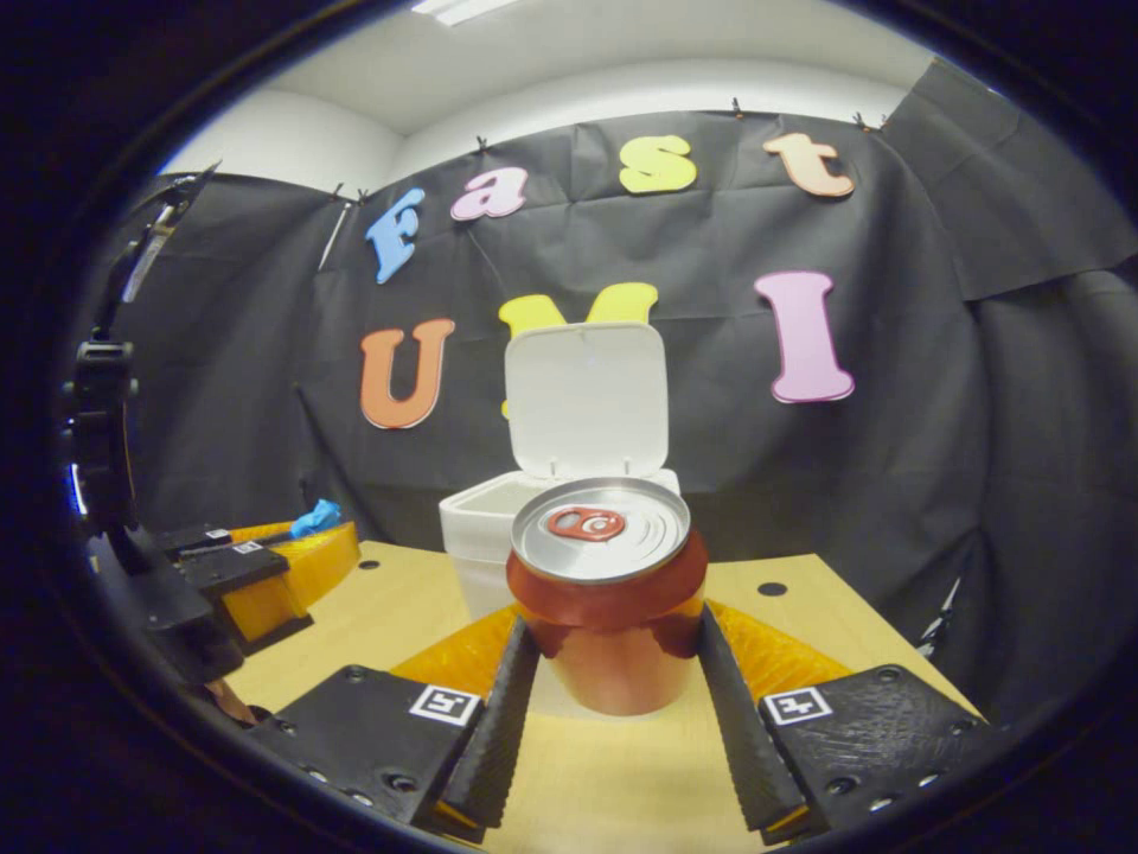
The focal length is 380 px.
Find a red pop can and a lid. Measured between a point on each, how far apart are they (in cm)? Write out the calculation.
Red pop can: at (607, 549), depth ≈ 9.6 cm
Lid: at (587, 377), depth ≈ 43.3 cm
Offset in the image plane ≈ 11.9 cm
Depth offset = 43.3 - 9.6 = 33.7 cm
Straight-line distance = √(offset in the image plane² + depth offset²) = √(11.9² + 33.7²) = 35.7 cm
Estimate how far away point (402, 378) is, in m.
0.831
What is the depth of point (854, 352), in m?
0.626
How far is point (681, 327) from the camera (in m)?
0.727
